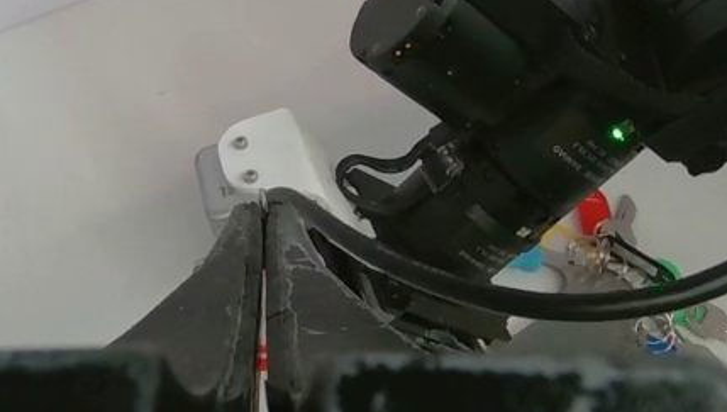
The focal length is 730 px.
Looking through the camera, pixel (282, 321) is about 9 cm away.
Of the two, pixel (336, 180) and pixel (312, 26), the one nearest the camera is pixel (336, 180).
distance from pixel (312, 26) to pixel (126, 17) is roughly 18 cm
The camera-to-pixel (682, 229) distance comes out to 52 cm.
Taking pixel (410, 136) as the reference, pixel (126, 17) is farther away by 9 cm.
